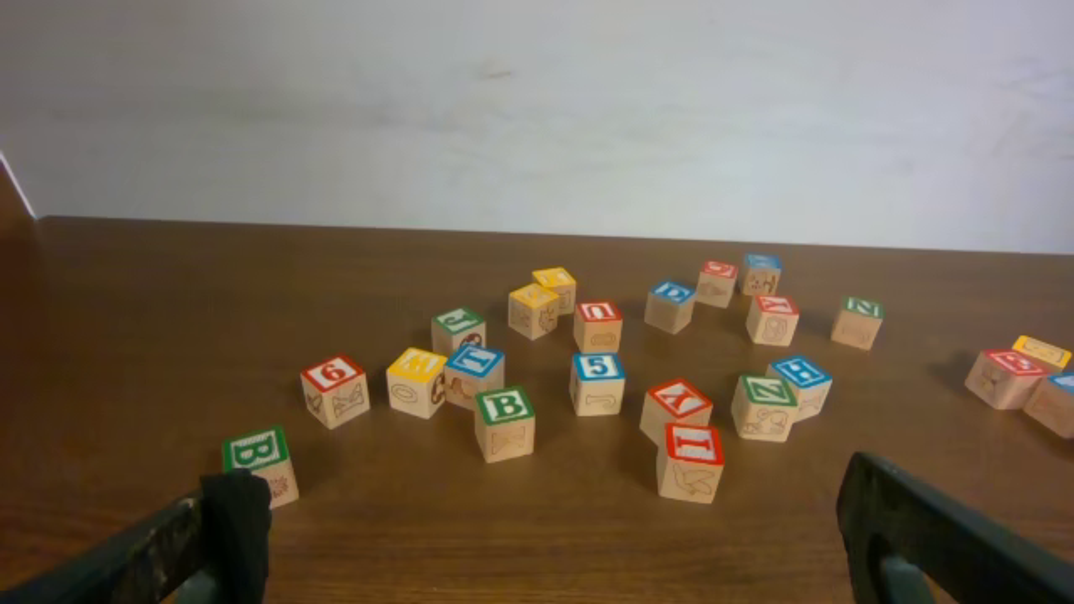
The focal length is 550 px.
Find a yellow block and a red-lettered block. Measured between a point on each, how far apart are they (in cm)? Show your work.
Yellow block: pixel (1031, 346), depth ≈ 40.9 cm
Red-lettered block: pixel (1004, 374), depth ≈ 38.3 cm
Difference across the image ≈ 4.7 cm
Depth difference = 40.9 - 38.3 = 2.6 cm
Total distance = √(difference across the image² + depth difference²) = √(4.7² + 2.6²) = 5.4 cm
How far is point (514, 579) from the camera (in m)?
0.265
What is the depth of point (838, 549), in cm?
8.7
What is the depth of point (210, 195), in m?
0.611
